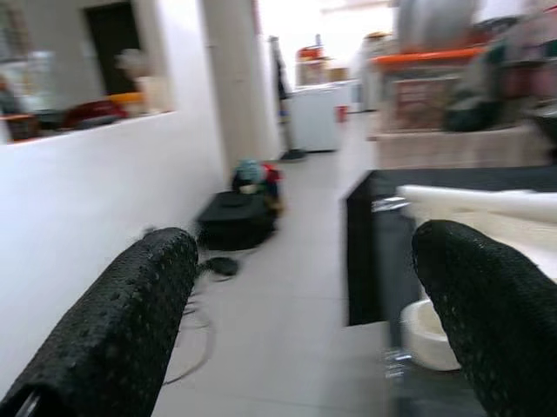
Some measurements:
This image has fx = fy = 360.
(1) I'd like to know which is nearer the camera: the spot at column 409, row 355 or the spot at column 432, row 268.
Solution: spot at column 432, row 268
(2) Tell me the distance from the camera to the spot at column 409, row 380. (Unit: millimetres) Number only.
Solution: 312
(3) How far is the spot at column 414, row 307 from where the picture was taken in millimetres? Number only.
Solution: 310
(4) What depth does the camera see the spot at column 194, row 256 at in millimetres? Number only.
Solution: 100
